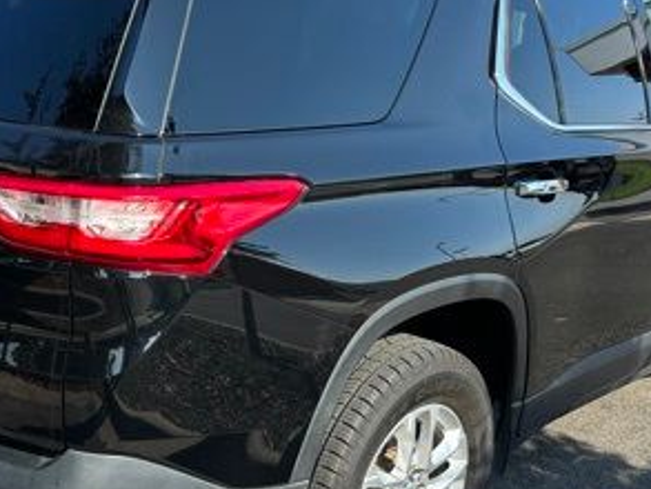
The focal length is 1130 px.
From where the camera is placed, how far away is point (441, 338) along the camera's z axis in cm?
320

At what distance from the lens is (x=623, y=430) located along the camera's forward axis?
479 centimetres

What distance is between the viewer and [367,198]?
272 cm

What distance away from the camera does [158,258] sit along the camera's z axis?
91.0 inches

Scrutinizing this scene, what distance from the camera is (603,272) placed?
3.68 m

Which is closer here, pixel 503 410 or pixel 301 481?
pixel 301 481

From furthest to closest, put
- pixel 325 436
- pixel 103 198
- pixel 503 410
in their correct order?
pixel 503 410 > pixel 325 436 > pixel 103 198

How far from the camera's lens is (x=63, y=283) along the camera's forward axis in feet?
7.48

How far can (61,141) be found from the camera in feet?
7.55

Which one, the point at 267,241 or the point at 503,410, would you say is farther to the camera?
the point at 503,410

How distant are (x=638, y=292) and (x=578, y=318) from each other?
0.45 m

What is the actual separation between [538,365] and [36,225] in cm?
175

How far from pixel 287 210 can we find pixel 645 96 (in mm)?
1987

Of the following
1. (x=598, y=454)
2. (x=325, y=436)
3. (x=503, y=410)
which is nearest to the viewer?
(x=325, y=436)

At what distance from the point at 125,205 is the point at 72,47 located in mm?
402

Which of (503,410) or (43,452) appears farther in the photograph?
(503,410)

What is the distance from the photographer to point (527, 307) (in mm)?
3292

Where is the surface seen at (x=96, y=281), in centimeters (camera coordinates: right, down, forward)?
(-46, 7, 227)

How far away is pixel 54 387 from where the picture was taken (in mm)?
2313

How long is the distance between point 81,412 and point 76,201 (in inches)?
17.2

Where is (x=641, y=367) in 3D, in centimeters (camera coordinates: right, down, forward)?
(112, 44, 414)

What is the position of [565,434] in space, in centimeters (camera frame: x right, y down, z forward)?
(96, 77, 466)

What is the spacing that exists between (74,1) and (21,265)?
0.62 meters
